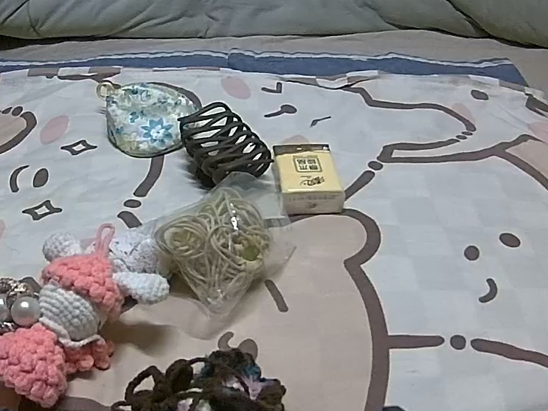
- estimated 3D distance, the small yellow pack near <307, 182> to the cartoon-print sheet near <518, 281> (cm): 19
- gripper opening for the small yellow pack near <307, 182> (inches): 2
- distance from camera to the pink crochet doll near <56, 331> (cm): 32
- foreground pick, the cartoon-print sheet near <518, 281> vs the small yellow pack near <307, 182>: cartoon-print sheet
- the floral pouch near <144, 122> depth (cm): 51
